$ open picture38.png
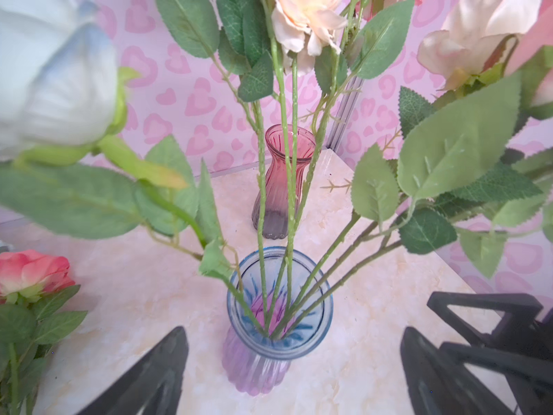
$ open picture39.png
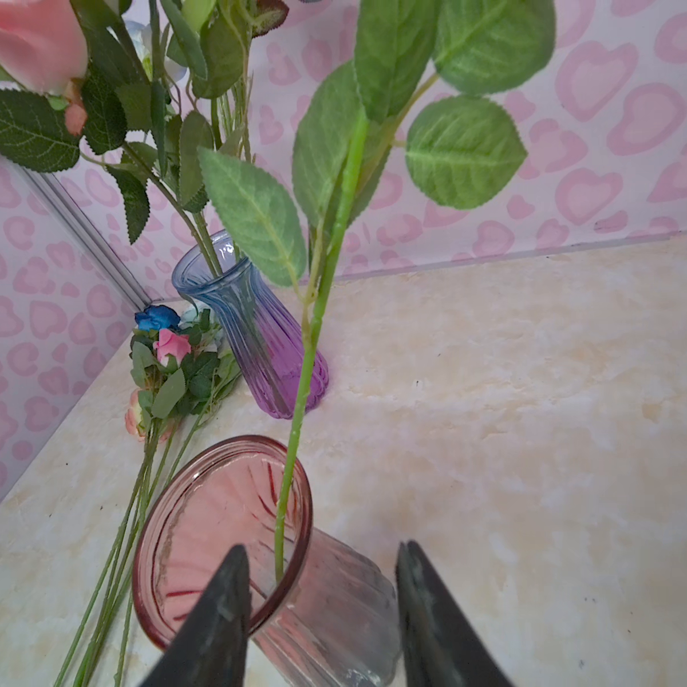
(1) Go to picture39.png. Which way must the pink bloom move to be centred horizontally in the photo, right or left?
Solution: Right.
